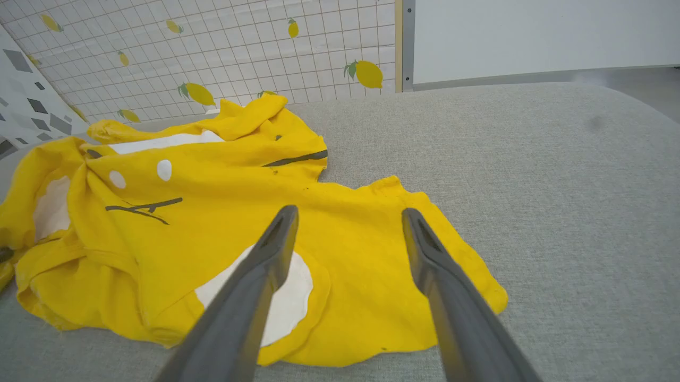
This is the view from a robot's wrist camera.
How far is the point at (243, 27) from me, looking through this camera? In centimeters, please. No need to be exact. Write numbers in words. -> Seventy-four centimetres.
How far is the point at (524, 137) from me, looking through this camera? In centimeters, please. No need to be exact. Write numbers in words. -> Twenty-six centimetres.
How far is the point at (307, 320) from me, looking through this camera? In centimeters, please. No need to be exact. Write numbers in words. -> Fourteen centimetres.
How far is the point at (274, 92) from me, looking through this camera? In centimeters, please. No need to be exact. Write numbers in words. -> Eighty-seven centimetres.
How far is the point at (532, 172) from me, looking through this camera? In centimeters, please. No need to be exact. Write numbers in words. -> Twenty-two centimetres.
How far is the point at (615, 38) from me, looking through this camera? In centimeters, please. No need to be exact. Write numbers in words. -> Eighty-two centimetres.
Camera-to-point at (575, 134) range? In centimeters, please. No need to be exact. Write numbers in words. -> Twenty-six centimetres.
